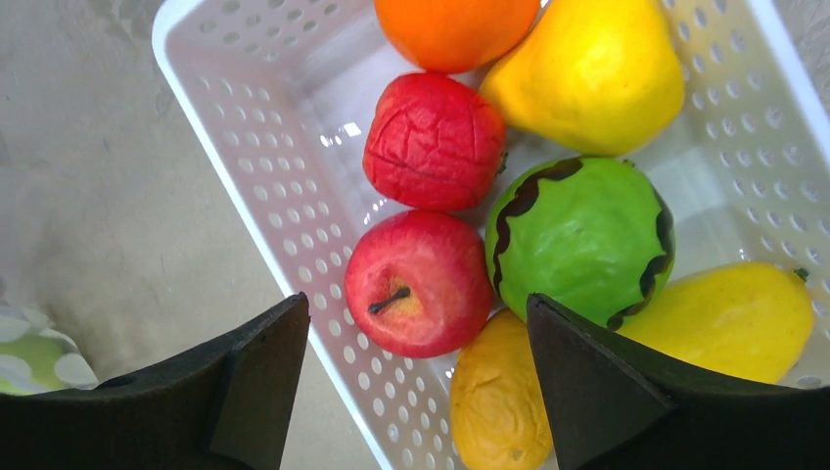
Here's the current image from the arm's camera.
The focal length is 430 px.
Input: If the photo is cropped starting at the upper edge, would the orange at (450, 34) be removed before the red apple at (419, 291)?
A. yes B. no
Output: A. yes
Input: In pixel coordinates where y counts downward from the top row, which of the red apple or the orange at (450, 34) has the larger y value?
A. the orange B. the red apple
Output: B. the red apple
